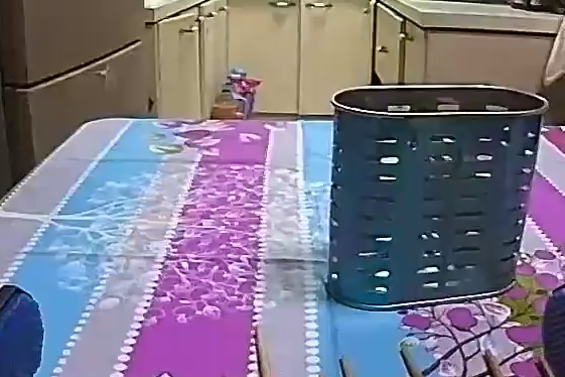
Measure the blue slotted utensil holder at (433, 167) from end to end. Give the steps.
True size ~ 15.9 cm
Opposite edges: (432, 301), (440, 86)
Size in the image = sqrt((440 - 432)**2 + (301 - 86)**2) = 215 px
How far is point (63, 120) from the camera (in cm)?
104.1
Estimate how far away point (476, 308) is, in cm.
40.9
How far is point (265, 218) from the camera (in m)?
0.559
